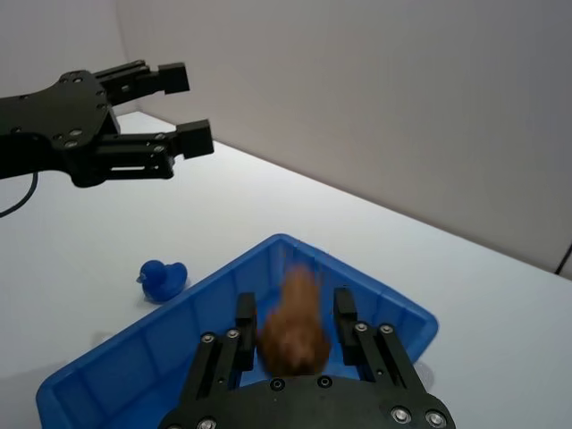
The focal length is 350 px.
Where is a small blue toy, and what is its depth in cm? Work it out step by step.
Position in the image: (164, 281)
Endpoints: (137, 278), (184, 284)
Apparent size = √((184 − 137)² + (284 − 278)²) = 47 px
Real size ≈ 4.9 cm
Distance from the camera = focal length × real size / apparent size = 350 × 4.9 / 47 = 36.5 cm
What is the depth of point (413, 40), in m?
0.423
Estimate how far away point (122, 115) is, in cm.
91.0
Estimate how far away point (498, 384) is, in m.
0.308
